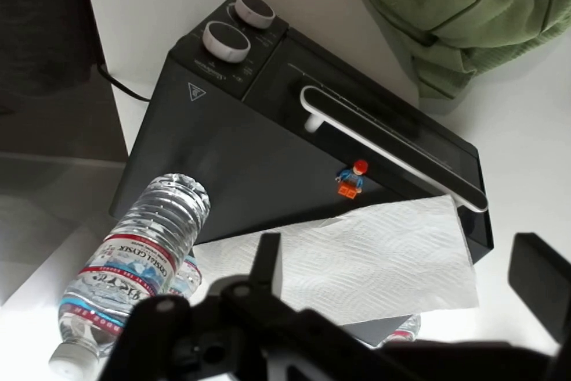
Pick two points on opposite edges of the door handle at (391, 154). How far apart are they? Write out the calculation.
Real size ≈ 19.6 cm
Opposite edges: (300, 102), (486, 209)
Size in pixels = √((486 − 300)² + (209 − 102)²) = 215 px
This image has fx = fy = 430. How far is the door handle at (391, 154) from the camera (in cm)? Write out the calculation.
Depth = focal length × real size ÷ size in pixels = 430 × 19.6 ÷ 215 = 39.2 cm
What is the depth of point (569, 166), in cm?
58.0
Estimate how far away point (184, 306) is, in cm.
10.8
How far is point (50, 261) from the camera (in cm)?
92.9
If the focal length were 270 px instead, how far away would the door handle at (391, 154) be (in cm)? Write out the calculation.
Depth = focal length × real size ÷ size in pixels = 270 × 19.6 ÷ 215 = 24.6 cm
